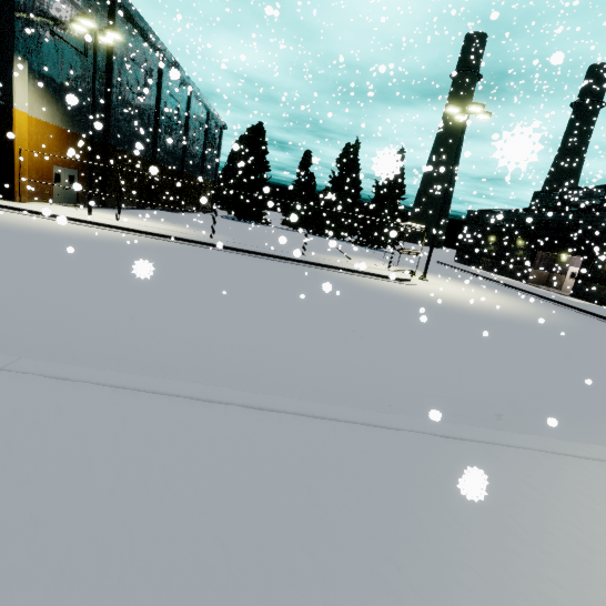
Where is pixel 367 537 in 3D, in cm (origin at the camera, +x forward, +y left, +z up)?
(279, -52, -186)

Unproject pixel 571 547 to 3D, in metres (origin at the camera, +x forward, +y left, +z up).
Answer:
(3.06, -2.35, -2.14)

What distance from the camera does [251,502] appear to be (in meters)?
2.92

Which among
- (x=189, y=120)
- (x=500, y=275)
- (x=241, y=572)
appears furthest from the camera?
(x=189, y=120)

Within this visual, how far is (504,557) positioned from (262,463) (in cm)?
216

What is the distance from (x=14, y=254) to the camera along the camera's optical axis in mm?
10379

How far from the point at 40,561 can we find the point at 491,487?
386cm

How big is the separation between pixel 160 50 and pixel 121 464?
4258 centimetres

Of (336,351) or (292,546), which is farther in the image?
(336,351)

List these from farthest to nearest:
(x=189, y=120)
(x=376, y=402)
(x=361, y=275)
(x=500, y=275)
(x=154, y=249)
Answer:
(x=189, y=120), (x=500, y=275), (x=361, y=275), (x=154, y=249), (x=376, y=402)

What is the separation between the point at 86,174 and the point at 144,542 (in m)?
31.9

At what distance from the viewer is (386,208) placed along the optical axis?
147 feet

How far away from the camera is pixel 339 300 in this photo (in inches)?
492

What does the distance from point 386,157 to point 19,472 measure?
356 cm

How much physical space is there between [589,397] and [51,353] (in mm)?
10243

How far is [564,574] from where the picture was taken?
2784 millimetres

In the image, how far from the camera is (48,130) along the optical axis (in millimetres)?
23027

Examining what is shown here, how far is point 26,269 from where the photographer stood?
918cm

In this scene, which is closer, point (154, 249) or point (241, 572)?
point (241, 572)

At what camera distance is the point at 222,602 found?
216cm

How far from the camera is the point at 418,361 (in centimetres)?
784

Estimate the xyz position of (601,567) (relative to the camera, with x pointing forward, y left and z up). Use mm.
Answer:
(2906, -2485, -2208)
